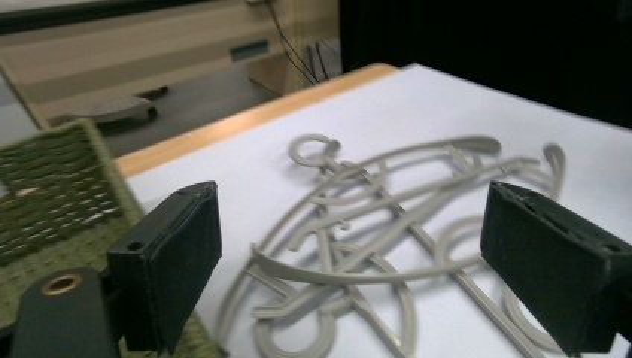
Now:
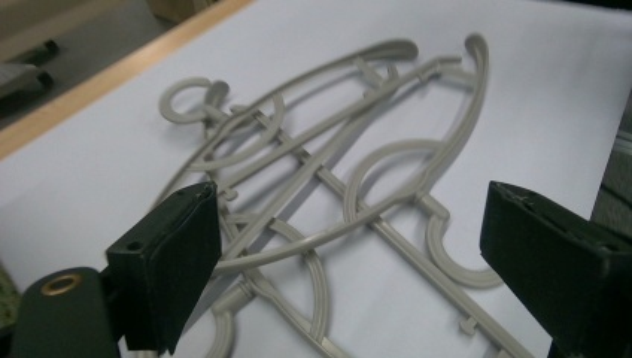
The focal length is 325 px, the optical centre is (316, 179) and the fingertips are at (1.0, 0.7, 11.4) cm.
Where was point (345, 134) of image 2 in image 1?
[435, 201]
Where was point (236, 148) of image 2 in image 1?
[341, 193]
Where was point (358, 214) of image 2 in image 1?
[445, 263]
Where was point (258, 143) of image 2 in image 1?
[362, 194]
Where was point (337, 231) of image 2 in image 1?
[424, 273]
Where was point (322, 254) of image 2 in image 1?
[412, 289]
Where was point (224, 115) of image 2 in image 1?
[338, 166]
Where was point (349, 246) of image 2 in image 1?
[434, 289]
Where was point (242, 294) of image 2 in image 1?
[345, 304]
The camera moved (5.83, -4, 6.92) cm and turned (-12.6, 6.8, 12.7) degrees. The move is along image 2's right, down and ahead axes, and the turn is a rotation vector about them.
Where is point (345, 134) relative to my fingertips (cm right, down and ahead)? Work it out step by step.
Same point in image 1: (435, 201)
Lens distortion: small
With the camera's turn undone = (435, 201) rotated by (12.6, -6.8, -12.7) degrees = (389, 108)
Parallax in x = 389 − 345 = 44 px
Pixels from centre = 389 − 316 = 73 px
Depth = (focal length × move right − pixels from centre × move ahead) ÷ parallax = (325 × 5.83 − 73 × 6.92) ÷ 44 = (1894.75 − 505.16) ÷ 44 = 1389.59 ÷ 44 = 31.6 cm
Right of the camera = (x − centre x) × depth ÷ focal length = (345 − 316) × 31.6 ÷ 325 = 2.8 cm
Down from the camera = (y − centre y) × depth ÷ focal length = (134 − 179) × 31.6 ÷ 325 = -4.4 cm
Offset = (right, down, depth) − fingertips = (2.8, -4.4, 31.6) − (1.0, 0.7, 11.4) = (1.8, -5.1, 20.2) cm
Would closing now pinch that exact spot? no
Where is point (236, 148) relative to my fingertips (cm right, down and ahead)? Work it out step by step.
Same point in image 1: (341, 193)
Lens distortion: small
With the camera's turn undone = (341, 193) rotated by (12.6, -6.8, -12.7) degrees = (297, 120)
Parallax in x = 297 − 236 = 61 px
Pixels from centre = 297 − 316 = -19 px
Depth = (focal length × move right − pixels from centre × move ahead) ÷ parallax = (325 × 5.83 − (-19) × 6.92) ÷ 61 = (1894.75 − (-131.48)) ÷ 61 = 2026.23 ÷ 61 = 33.2 cm
Right of the camera = (x − centre x) × depth ÷ focal length = (236 − 316) × 33.2 ÷ 325 = -8.2 cm
Down from the camera = (y − centre y) × depth ÷ focal length = (148 − 179) × 33.2 ÷ 325 = -3.2 cm
Offset = (right, down, depth) − fingertips = (-8.2, -3.2, 33.2) − (1.0, 0.7, 11.4) = (-9.2, -3.9, 21.8) cm
Would closing now pinch that exact spot? no
